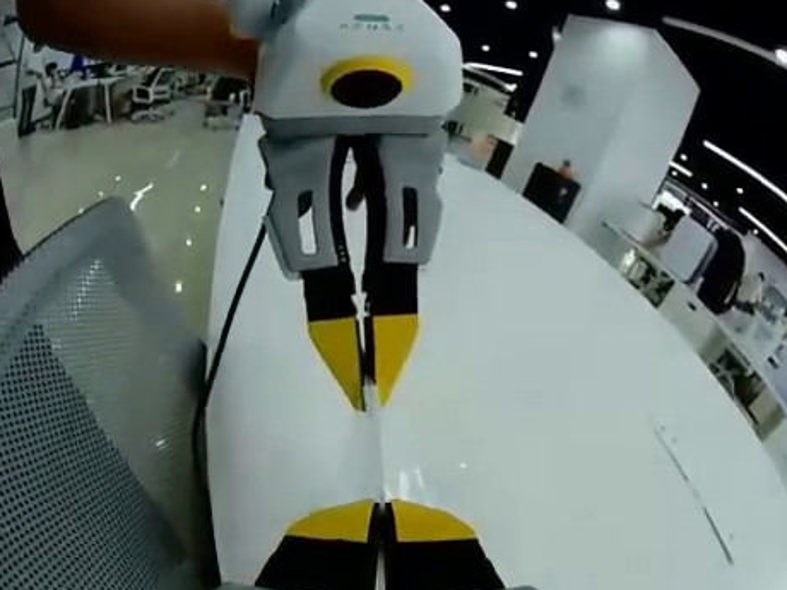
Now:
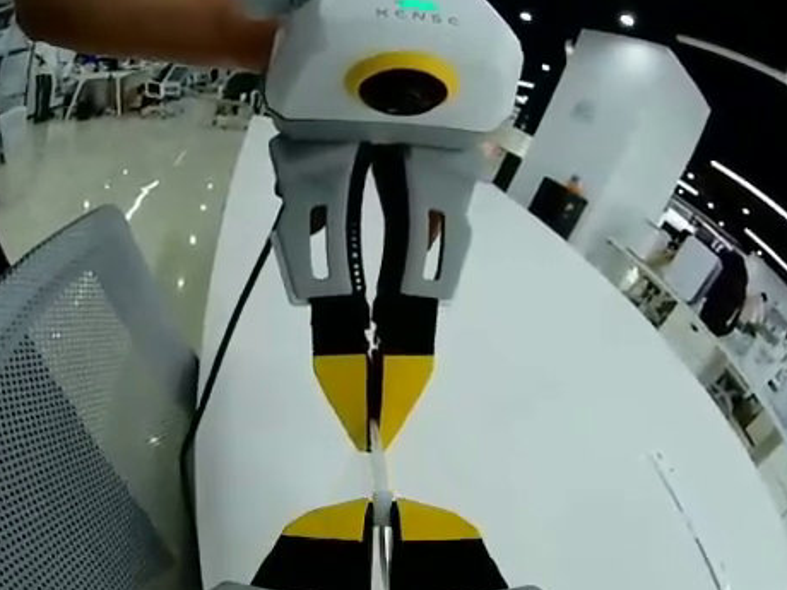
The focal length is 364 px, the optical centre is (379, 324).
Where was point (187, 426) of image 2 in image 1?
[195, 409]
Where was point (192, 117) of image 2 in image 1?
[182, 119]
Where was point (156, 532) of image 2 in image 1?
[167, 520]
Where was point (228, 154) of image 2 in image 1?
[220, 155]
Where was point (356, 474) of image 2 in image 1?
[364, 451]
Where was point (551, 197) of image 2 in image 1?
[545, 182]
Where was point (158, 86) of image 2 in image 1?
[146, 91]
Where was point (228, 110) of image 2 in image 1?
[218, 111]
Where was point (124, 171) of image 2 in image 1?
[117, 177]
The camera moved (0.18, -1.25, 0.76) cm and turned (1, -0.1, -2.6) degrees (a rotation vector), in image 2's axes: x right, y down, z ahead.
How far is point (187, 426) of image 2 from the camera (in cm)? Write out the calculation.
Match in image 1: (195, 409)
Lens distortion: too large to triangulate
Depth by eye ≈ 26.8 cm
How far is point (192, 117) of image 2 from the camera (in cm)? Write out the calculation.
Match in image 1: (182, 119)
Lens distortion: too large to triangulate
Depth by eye ≈ 419.0 cm
